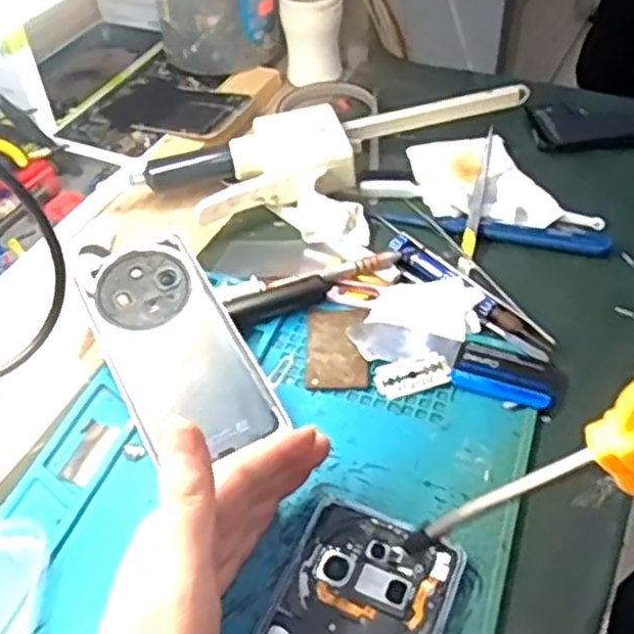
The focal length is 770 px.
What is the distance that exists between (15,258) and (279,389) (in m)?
0.233

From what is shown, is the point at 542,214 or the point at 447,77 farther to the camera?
the point at 447,77

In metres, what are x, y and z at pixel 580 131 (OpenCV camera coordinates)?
(0.206, -0.146, 0.601)

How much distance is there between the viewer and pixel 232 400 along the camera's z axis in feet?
1.421

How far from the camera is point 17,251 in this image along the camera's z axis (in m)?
0.549

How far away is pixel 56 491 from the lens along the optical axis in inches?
15.98

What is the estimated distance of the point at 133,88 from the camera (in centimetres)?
68.7

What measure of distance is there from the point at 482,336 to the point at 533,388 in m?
0.046

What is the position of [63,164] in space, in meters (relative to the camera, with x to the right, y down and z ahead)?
(-0.207, -0.125, 0.616)

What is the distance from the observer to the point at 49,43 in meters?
0.777

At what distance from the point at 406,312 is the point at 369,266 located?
0.150 feet

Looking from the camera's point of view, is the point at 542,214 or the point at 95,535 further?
the point at 542,214

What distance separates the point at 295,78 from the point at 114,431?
0.390 m

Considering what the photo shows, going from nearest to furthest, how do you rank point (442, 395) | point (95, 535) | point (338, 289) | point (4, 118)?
1. point (95, 535)
2. point (442, 395)
3. point (338, 289)
4. point (4, 118)

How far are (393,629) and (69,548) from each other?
164mm

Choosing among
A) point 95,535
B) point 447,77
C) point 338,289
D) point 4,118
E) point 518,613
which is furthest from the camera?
point 447,77

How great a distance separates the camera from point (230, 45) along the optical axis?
0.671 metres

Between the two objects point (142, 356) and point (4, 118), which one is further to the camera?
point (4, 118)

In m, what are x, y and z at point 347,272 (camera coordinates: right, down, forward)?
(0.020, -0.030, 0.504)

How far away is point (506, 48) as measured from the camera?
1296mm

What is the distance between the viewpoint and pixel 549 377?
17.40 inches

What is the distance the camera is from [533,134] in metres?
0.609

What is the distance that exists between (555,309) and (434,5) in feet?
3.116
